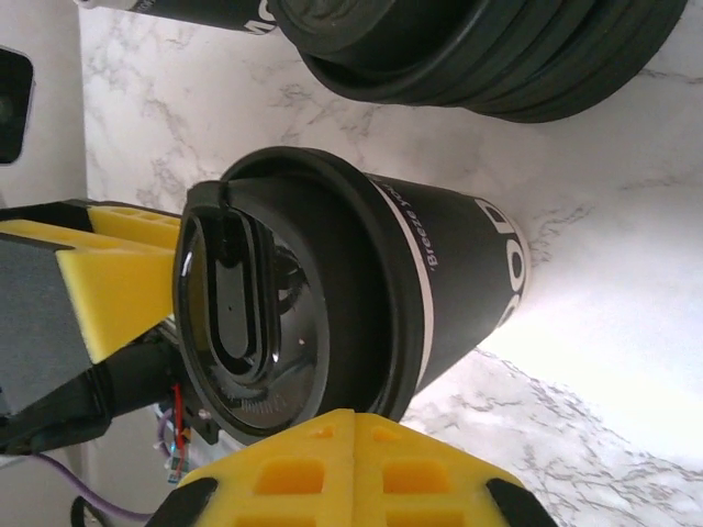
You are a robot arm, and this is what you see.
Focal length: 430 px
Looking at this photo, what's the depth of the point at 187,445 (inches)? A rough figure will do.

Approximately 17 in

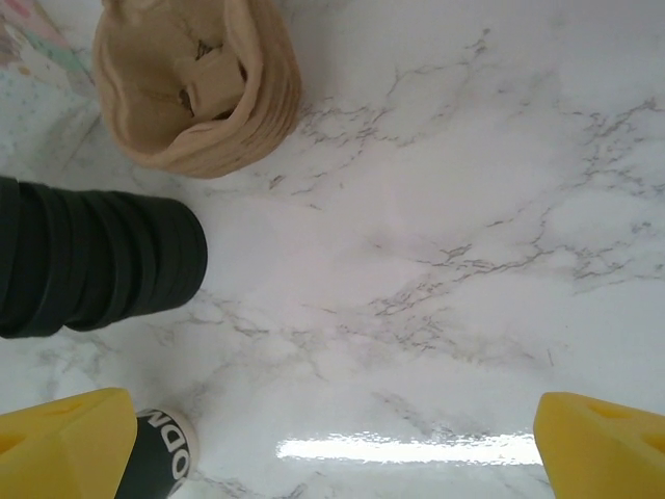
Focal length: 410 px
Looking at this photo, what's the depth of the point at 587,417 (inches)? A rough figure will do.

Approximately 3 in

